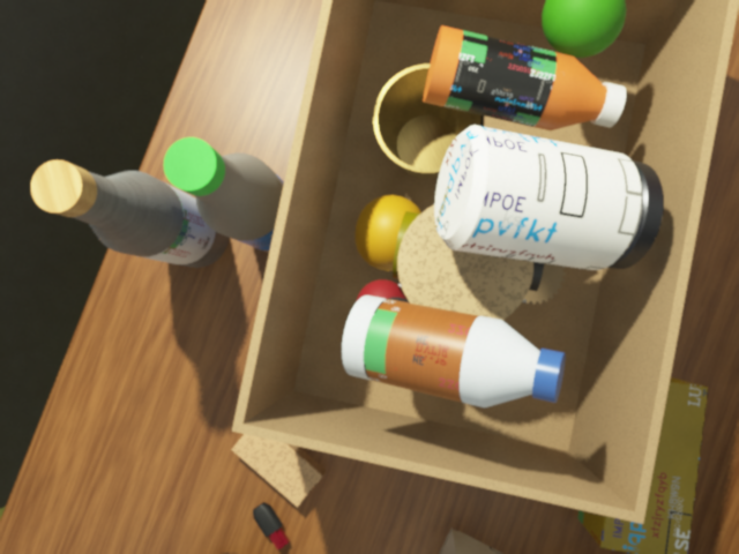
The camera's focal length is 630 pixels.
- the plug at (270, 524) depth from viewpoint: 0.553 meters
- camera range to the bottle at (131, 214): 0.412 meters
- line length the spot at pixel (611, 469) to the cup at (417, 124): 0.326 meters
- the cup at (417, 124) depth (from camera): 0.566 meters
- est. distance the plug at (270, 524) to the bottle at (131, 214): 0.303 meters
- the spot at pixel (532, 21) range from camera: 0.561 meters
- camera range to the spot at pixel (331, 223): 0.574 meters
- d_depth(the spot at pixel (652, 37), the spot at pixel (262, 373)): 0.114 meters
